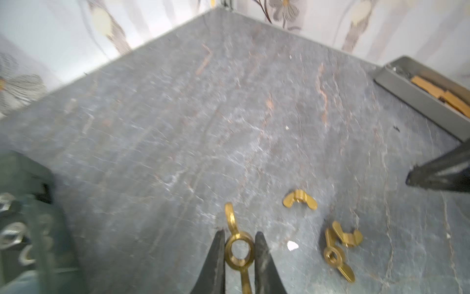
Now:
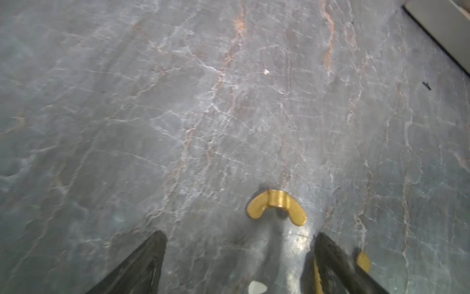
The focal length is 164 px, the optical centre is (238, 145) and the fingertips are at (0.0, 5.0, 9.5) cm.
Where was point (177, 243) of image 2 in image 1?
[247, 218]
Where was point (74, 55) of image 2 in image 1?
[190, 126]
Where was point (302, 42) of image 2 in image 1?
[307, 109]
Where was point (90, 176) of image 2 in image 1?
[202, 183]
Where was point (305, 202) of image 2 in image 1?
[317, 199]
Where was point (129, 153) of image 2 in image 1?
[219, 172]
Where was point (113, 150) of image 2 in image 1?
[212, 171]
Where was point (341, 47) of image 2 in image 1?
[333, 109]
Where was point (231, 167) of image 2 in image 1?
[272, 180]
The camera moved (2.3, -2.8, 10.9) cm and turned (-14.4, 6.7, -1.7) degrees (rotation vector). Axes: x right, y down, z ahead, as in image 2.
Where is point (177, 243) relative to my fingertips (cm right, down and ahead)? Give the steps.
In image 1: (247, 218)
Lens distortion: small
Corrected for the turn = (247, 218) rotated by (14.4, -6.7, 1.7) degrees = (226, 173)
Disparity in y = 173 − 243 = -70 px
Pixels from centre = 173 − 145 = 28 px
Depth = (focal length × move down − pixels from centre × move ahead) / disparity = (164 × (-2.8) − 28 × 10.9) / (-70) = (-459.2 − 305.2) / (-70) = -764.4 / (-70) = 10.9 cm
Right of the camera ≈ -4.1 cm
Down from the camera ≈ 6.2 cm
From the fingertips = (right, down, depth) − fingertips = (-4.1, 6.2, 10.9) − (0.0, 5.0, 9.5) = (-4.1, 1.2, 1.4) cm
Would closing now pinch that exact spot? maybe
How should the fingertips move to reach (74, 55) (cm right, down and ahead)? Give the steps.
In image 1: (190, 126)
Lens distortion: small
Corrected for the turn = (190, 126) rotated by (14.4, -6.7, 1.7) degrees = (165, 78)
Disparity in x = 165 − 74 = 91 px
Pixels from centre = 165 − 238 = -73 px
Depth = (focal length × move right − pixels from centre × move ahead) / disparity = (164 × 2.3 − (-73) × 10.9) / 91 = (377.2 − (-795.7)) / 91 = 1172.9 / 91 = 12.9 cm
Right of the camera ≈ -13.0 cm
Down from the camera ≈ -6.6 cm
From the fingertips = (right, down, depth) − fingertips = (-13.0, -6.6, 12.9) − (0.0, 5.0, 9.5) = (-13.0, -11.6, 3.4) cm
Would closing now pinch that exact spot? no
